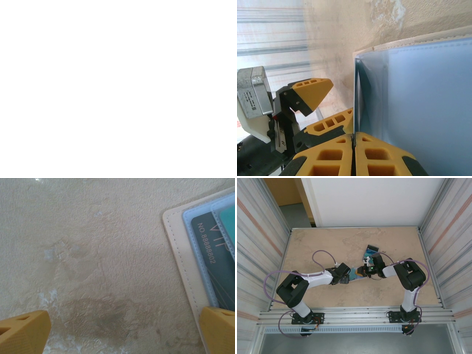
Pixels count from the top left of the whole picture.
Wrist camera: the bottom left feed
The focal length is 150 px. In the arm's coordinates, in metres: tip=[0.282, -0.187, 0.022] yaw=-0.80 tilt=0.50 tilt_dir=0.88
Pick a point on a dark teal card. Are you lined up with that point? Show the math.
Dark teal card: pixel (220, 269)
Spot straight below the gripper: (123, 311)
Offset right in the image ≈ 0.060 m
Offset up in the image ≈ 0.028 m
Image right, in the arm's axes = (cos(yaw), sin(yaw)) = (cos(-0.80), sin(-0.80)) = (0.697, -0.717)
Image up, in the arm's axes = (-sin(yaw), cos(yaw)) = (0.717, 0.697)
Move = offset right · image right + offset up · image up = 0.060 · (0.697, -0.717) + 0.028 · (0.717, 0.697) = (0.062, -0.024) m
Target = tip + move = (0.282, -0.187) + (0.062, -0.024) = (0.344, -0.211) m
Length of the move = √(0.062² + (-0.024)²) = 0.066 m
Lined up (within 0.02 m)? 0.066 ≥ 0.02, so no
